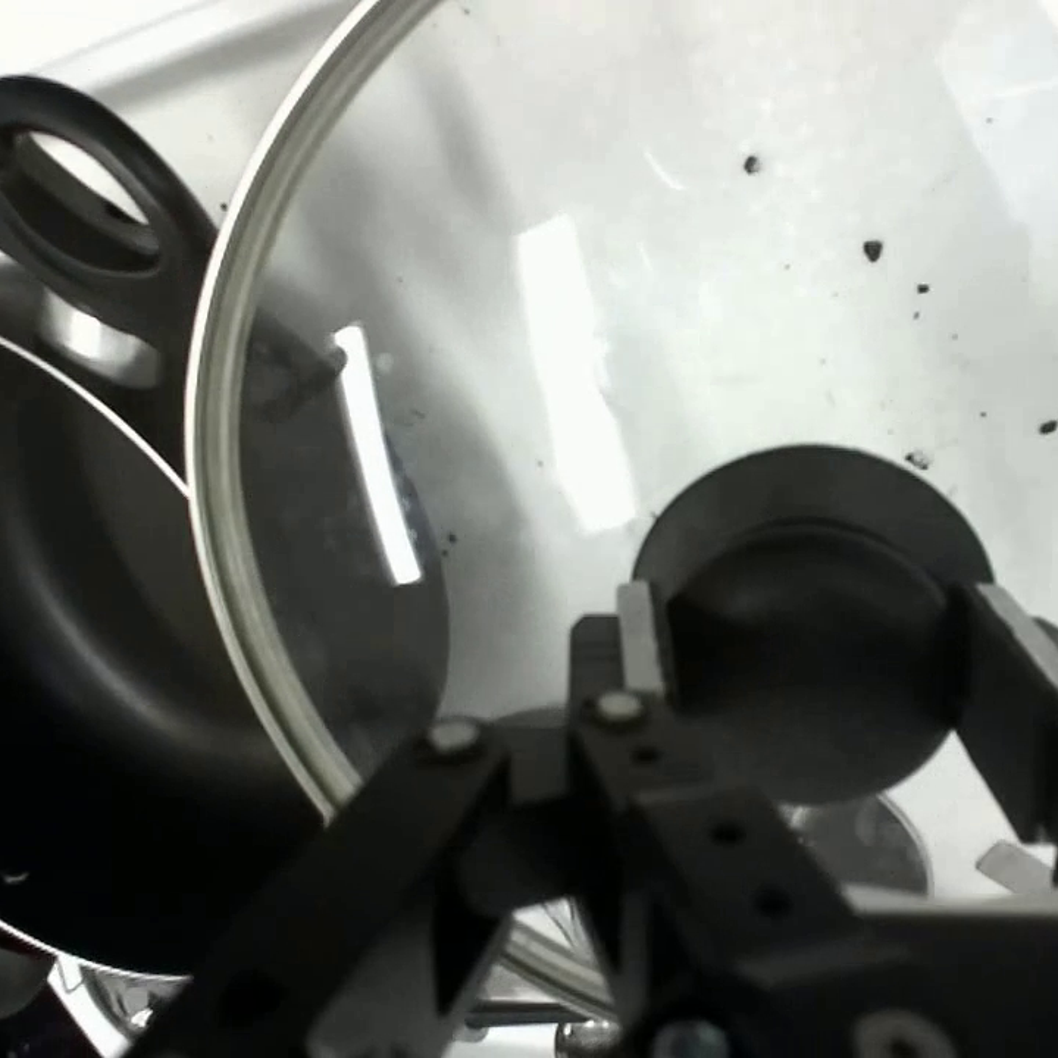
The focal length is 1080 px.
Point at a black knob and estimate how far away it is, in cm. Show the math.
Pixel: (819, 573)
Opposite edges: (776, 449), (877, 791)
Size in pixels = sqrt((877 - 776)^2 + (791 - 449)^2) = 357 px
Real size: about 5.5 cm
Depth = focal length * real size / size in pixels = 1080 * 5.5 / 357 = 16.6 cm
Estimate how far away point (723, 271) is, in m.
0.299
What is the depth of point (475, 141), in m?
0.318
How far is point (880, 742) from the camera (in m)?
0.157
